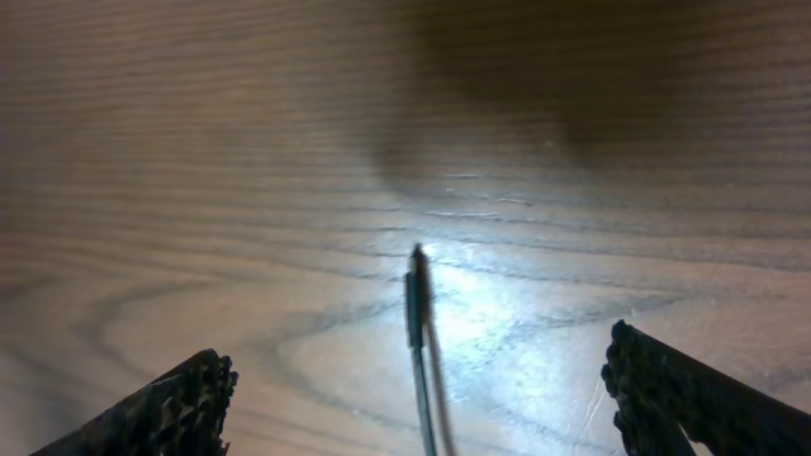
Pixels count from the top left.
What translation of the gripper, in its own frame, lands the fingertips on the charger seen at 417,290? right 0.006 m, down 0.022 m, forward 0.070 m
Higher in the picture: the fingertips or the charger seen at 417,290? the charger seen at 417,290
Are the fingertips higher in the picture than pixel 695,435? yes
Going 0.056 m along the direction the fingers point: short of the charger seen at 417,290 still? yes
